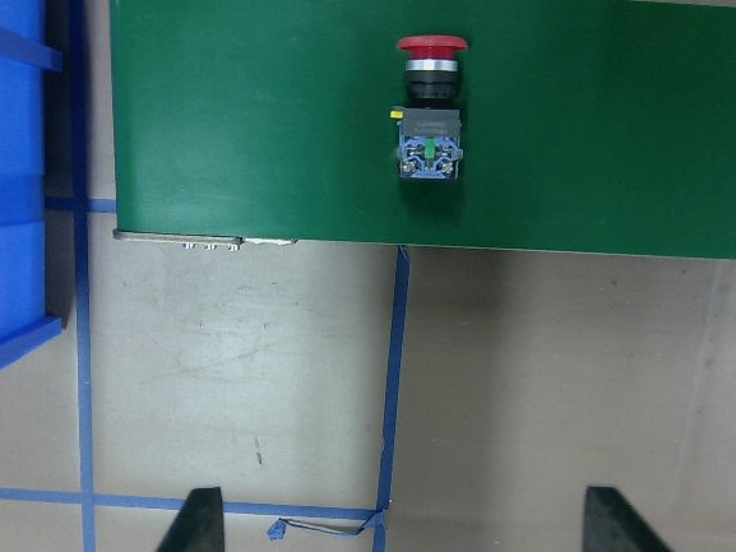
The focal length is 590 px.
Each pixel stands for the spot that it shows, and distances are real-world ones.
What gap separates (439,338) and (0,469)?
0.37 meters

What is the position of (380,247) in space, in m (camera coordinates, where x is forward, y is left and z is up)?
(0.443, -0.009, 0.021)

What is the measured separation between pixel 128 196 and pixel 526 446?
349 millimetres

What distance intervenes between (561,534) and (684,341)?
18.8 cm

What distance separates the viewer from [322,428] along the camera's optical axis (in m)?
0.47

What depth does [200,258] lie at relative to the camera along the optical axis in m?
0.44

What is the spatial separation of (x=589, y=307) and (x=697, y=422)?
0.438 feet

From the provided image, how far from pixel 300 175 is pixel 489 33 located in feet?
0.45

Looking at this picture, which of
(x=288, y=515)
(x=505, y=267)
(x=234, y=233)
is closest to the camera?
(x=234, y=233)

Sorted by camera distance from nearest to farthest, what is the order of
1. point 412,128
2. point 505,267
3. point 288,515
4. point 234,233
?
point 412,128
point 234,233
point 505,267
point 288,515

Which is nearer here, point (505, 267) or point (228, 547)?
point (505, 267)

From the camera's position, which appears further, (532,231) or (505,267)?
(505,267)

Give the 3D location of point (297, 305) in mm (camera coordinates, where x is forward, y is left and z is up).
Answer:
(450, 53, -22)

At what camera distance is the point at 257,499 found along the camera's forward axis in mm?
478

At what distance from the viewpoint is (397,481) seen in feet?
1.57

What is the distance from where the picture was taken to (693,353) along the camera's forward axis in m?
0.46

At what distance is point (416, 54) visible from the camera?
0.34 m

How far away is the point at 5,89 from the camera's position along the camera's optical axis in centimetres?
36.2

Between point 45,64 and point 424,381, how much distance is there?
346mm

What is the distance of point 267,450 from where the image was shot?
18.52 inches

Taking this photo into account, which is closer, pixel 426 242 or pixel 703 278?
pixel 426 242

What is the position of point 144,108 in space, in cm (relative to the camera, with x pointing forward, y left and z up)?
(35.1, 13.2, 9.9)

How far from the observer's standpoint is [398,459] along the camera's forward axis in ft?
1.55
